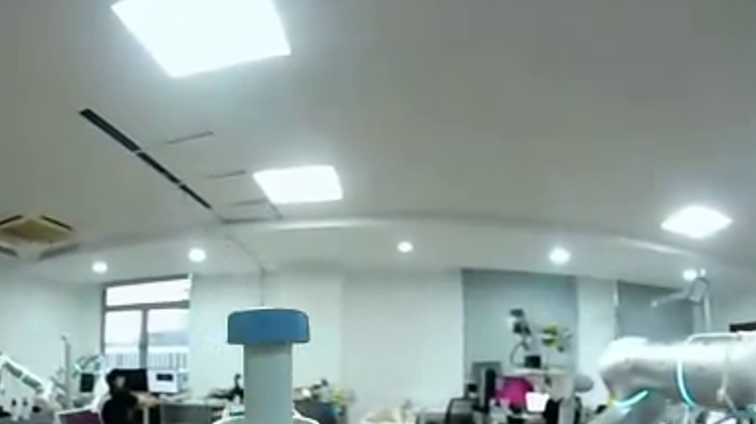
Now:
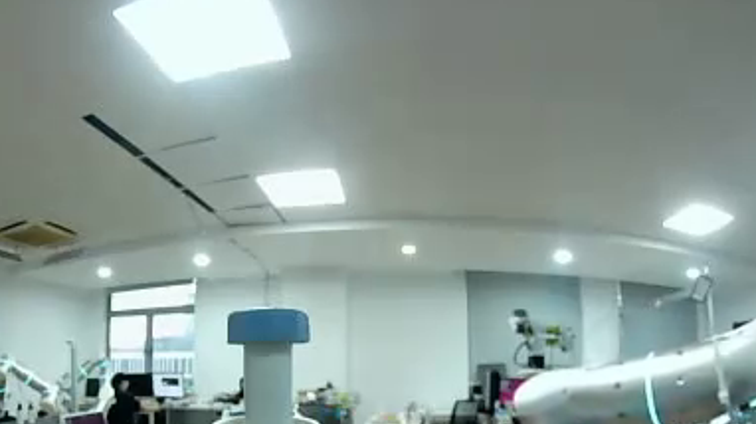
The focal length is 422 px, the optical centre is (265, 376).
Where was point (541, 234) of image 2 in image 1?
[538, 234]
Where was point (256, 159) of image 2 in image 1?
[253, 155]
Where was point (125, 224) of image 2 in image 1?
[121, 220]
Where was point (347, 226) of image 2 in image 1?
[344, 223]
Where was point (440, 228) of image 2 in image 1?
[437, 227]
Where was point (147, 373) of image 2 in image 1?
[142, 368]
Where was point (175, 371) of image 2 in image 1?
[169, 366]
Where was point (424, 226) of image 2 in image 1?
[421, 225]
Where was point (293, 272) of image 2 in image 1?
[290, 269]
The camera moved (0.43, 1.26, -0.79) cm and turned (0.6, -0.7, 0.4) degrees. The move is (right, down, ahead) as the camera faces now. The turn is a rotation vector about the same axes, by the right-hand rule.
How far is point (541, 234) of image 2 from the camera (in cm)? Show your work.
Match in image 1: (538, 234)
Lens distortion: too large to triangulate
Depth ≈ 328.4 cm
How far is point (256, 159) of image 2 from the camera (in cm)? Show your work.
Match in image 1: (253, 155)
Lens distortion: too large to triangulate
Depth ≈ 258.8 cm
